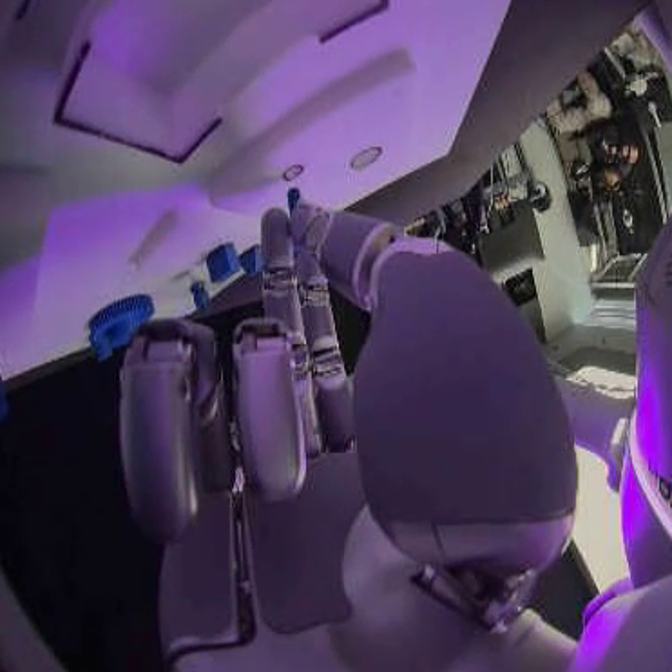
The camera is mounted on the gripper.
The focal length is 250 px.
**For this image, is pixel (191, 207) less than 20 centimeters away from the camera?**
yes

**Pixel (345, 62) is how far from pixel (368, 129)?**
approx. 5.1 centimeters

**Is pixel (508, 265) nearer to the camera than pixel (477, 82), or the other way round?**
pixel (477, 82)

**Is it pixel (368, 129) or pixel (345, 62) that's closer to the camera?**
pixel (345, 62)

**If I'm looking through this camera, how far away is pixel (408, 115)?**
approx. 11.2 centimeters

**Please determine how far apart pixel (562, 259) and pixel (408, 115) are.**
approx. 339.1 centimeters

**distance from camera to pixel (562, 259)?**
approx. 208.5 centimeters

